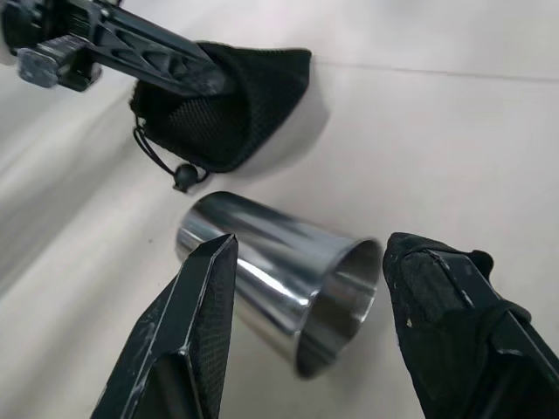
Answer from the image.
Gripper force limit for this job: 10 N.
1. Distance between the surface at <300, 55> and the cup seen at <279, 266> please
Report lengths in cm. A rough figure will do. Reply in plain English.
From the surface at <300, 55> to the cup seen at <279, 266> it is 19 centimetres.
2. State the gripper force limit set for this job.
10 N
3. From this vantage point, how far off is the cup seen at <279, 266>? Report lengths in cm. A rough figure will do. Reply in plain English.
Measured from the camera, the cup seen at <279, 266> is 12 centimetres away.
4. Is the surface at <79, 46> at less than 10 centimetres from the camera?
No
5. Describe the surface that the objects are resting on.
They are resting on a plain, pale, flat surface.
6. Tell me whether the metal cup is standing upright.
No, it's lying on its side.
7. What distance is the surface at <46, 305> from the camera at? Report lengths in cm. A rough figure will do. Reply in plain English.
Along the camera's viewing axis, the surface at <46, 305> is 21 centimetres out.
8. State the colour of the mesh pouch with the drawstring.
The mesh pouch is black.
